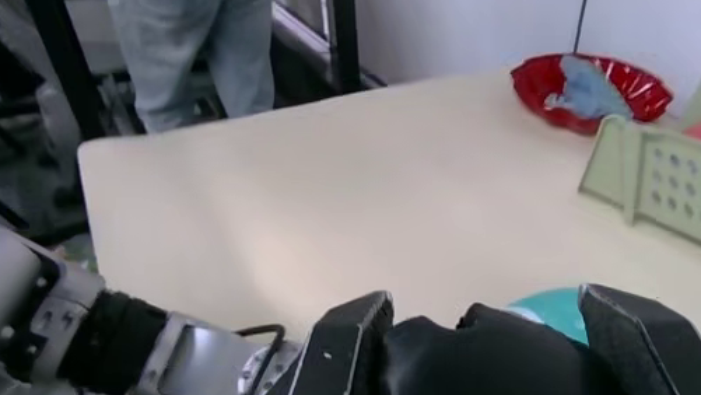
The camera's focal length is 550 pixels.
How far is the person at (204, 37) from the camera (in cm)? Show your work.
Physical size ~ 33.1 cm
Opposite edges: (118, 37), (270, 37)
Size in pixels = 270 - 118 = 152 px
Depth = focal length * physical size / size in pixels = 550 * 33.1 / 152 = 119.8 cm
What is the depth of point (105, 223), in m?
0.61
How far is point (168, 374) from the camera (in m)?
0.33
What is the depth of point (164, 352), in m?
0.33
